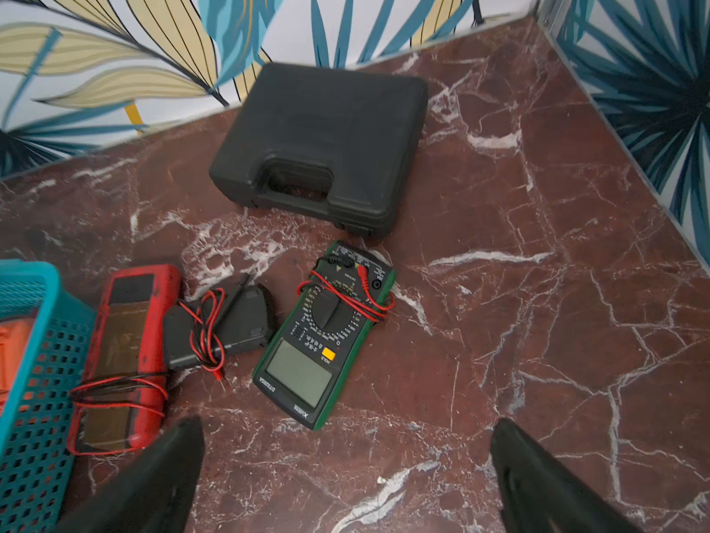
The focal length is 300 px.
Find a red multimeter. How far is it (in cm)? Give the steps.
Location: (120, 396)
Edge pixels: (88, 355), (164, 364)
Span in pixels = √((164 − 88)² + (364 − 355)²) = 77 px
Real span ≈ 8.6 cm
Distance from the camera = focal length × real span / span in pixels = 300 × 8.6 / 77 = 33.5 cm
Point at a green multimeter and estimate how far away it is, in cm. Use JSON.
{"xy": [300, 374], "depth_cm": 30.1}
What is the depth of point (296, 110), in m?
0.372
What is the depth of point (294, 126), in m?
0.364
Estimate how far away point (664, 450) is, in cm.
25.5
